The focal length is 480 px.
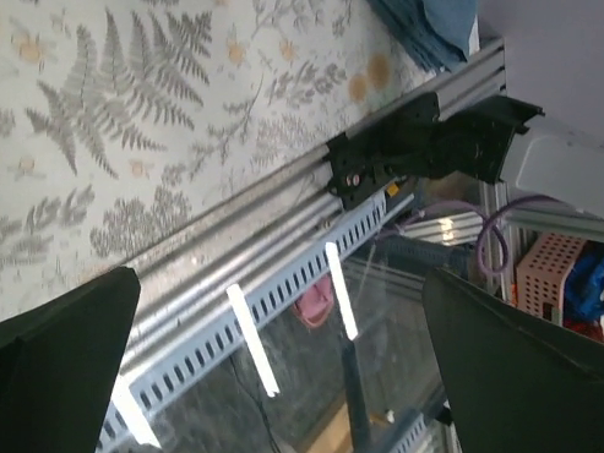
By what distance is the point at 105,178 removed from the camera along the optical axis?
32.4 cm

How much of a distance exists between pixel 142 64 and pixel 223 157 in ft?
0.32

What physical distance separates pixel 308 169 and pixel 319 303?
0.475ft

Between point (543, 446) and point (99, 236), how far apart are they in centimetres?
30.9

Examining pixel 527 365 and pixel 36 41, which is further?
pixel 36 41

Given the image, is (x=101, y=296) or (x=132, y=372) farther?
(x=132, y=372)

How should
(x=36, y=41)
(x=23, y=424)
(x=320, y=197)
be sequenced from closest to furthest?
(x=23, y=424), (x=36, y=41), (x=320, y=197)

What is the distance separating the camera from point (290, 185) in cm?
45.2

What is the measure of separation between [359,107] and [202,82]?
19.5cm

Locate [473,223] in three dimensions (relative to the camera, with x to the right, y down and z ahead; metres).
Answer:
(0.264, -0.005, 0.739)

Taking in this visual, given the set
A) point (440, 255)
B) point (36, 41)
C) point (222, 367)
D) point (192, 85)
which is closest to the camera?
point (36, 41)

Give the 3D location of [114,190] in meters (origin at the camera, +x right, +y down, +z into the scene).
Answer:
(-0.132, -0.026, 0.330)

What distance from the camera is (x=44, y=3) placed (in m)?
0.28

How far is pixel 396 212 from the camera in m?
0.59

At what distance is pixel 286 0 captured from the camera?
40.8cm

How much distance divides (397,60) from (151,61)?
305 mm

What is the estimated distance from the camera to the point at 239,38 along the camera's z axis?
1.253ft

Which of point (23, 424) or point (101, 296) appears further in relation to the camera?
point (101, 296)

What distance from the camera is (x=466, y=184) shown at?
0.71 m

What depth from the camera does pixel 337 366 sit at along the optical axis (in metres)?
0.55

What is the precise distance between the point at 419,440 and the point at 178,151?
1.968 feet

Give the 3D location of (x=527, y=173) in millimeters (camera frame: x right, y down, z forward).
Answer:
(198, -47, 420)

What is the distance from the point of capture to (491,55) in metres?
0.69
